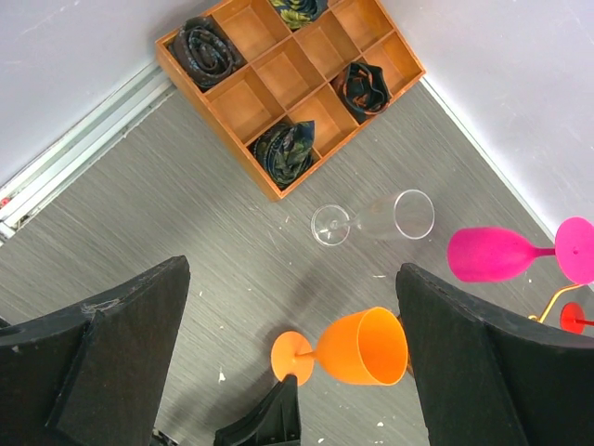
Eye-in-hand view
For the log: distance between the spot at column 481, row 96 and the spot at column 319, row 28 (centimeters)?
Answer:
30.7
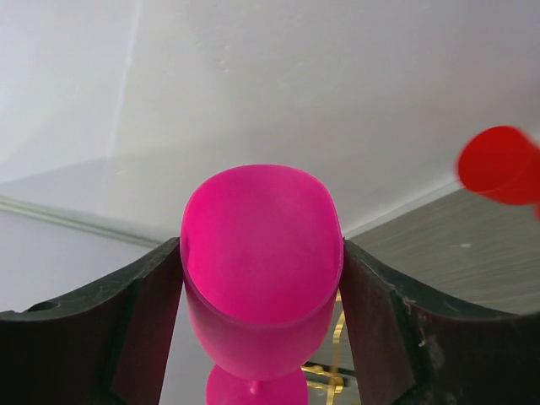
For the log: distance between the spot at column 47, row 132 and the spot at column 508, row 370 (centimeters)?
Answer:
75.9
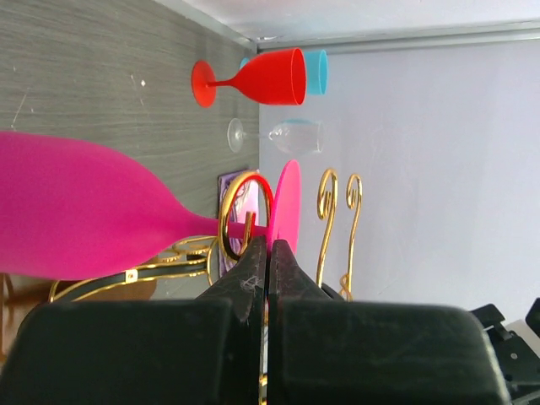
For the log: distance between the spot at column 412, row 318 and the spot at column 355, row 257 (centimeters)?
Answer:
84.5
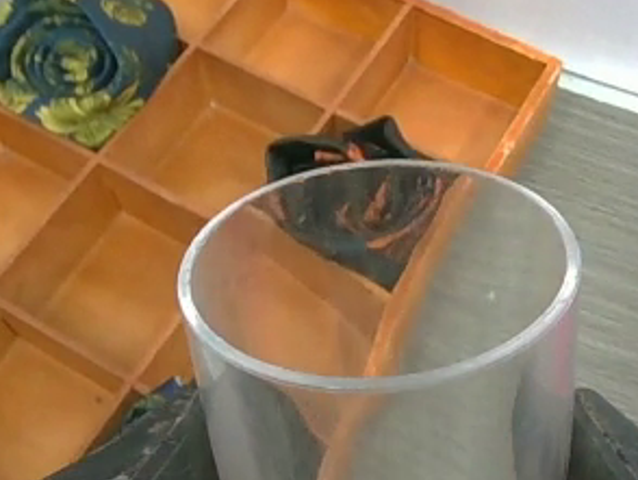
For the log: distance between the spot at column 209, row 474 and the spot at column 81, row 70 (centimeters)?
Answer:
33.2
